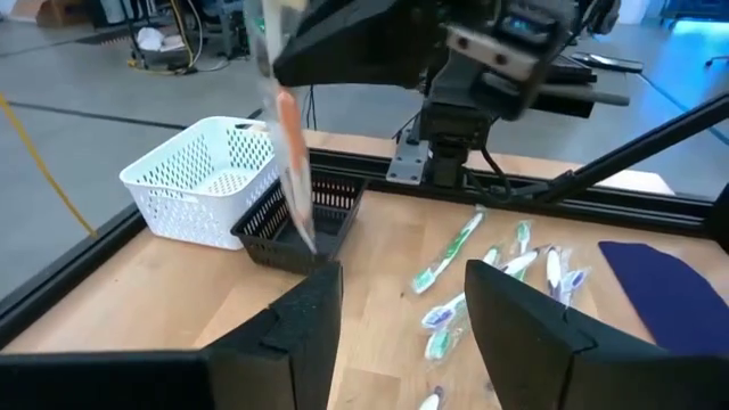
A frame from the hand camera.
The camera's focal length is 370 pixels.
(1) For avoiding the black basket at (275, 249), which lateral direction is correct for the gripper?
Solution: right
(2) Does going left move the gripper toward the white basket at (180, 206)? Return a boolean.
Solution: True
